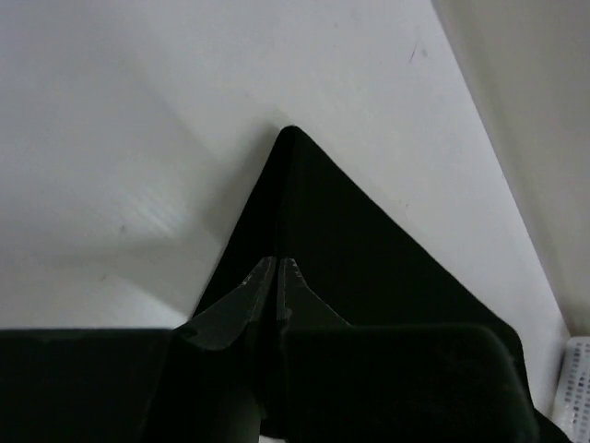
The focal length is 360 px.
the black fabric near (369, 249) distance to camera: 11.2 in
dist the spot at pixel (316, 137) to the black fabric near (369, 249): 3.8 in
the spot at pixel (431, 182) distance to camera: 13.7 in
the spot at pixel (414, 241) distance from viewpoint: 12.8 in
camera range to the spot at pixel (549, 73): 14.6 in
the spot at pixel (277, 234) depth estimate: 8.7 in
